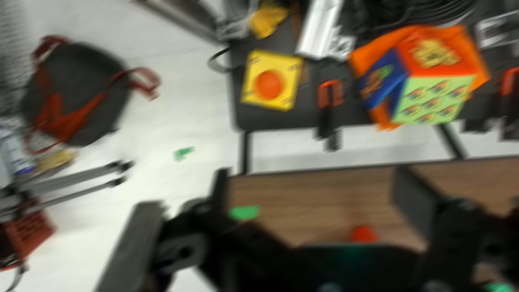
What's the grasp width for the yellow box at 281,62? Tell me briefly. Best guess: 0.072 meters.
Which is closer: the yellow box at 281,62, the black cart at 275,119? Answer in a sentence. The yellow box is nearer the lens.
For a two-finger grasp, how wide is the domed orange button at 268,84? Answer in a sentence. I'd estimate 0.039 meters.
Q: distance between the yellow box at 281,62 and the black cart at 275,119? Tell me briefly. Roughly 0.114 meters.
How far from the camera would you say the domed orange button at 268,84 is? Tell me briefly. Estimated at 0.401 meters.
